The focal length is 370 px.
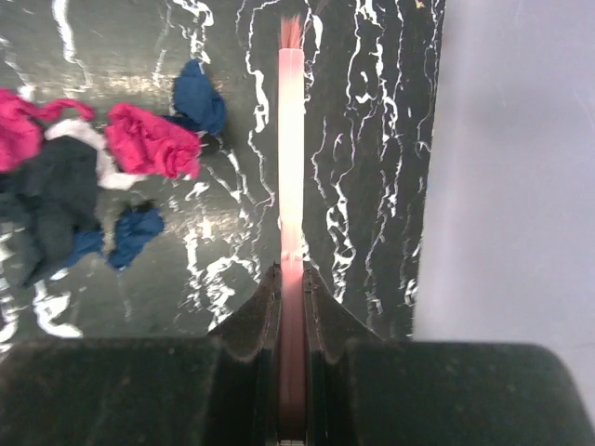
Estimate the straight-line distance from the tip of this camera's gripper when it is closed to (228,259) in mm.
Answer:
216

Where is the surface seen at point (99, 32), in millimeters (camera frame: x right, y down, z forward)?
(-143, -140, 261)

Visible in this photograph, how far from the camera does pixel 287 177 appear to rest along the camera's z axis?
135 millimetres

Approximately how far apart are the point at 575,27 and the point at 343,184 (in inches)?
9.18

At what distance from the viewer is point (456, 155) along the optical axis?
1.372 ft

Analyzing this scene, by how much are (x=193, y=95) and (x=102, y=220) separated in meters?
0.13

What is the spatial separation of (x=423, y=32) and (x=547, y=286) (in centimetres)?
28.0

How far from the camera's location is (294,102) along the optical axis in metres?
0.14

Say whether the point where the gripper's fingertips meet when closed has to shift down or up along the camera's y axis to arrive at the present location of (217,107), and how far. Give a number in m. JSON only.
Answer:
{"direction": "up", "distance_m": 0.117}

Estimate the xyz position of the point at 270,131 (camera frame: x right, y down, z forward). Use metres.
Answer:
(-0.026, -0.087, 0.335)

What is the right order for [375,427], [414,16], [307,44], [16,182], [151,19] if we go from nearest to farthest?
1. [375,427]
2. [16,182]
3. [151,19]
4. [307,44]
5. [414,16]

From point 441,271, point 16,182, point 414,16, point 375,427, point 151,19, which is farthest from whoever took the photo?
point 441,271

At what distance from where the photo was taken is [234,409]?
0.03 m

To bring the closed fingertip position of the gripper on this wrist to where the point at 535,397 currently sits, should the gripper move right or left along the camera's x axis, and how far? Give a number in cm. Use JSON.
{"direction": "right", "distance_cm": 2.2}

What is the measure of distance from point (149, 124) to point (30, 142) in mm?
81

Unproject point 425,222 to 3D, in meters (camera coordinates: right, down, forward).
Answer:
(0.157, -0.005, 0.450)

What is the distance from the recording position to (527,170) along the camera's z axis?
346 millimetres

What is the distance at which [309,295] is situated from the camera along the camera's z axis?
0.11 m

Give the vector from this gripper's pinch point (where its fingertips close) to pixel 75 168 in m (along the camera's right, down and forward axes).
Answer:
(-0.153, -0.060, 0.102)

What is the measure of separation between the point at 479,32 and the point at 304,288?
38.3cm

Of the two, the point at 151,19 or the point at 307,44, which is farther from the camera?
the point at 307,44

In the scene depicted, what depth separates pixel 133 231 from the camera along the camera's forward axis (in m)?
0.29

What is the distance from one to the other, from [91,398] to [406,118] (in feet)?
1.34

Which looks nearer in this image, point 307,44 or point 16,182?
point 16,182

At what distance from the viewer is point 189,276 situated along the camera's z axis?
342 millimetres

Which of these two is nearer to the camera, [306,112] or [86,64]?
[86,64]

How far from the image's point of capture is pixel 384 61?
362 millimetres
